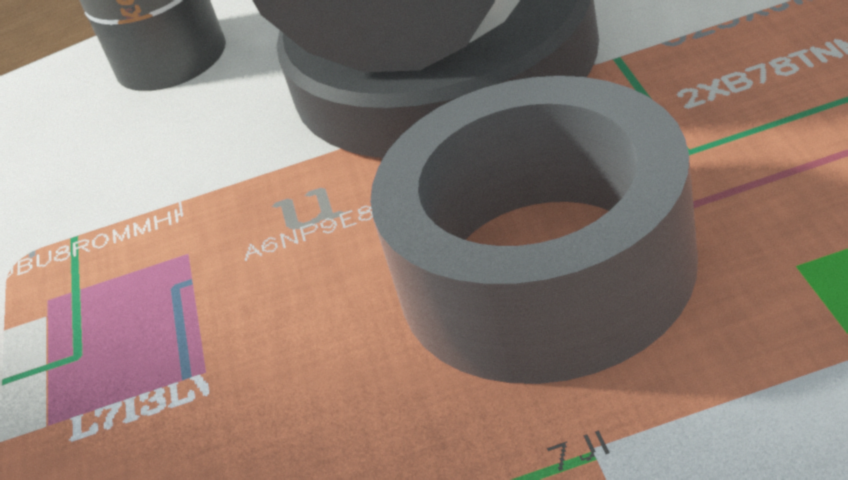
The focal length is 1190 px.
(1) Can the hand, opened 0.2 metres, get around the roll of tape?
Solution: Yes
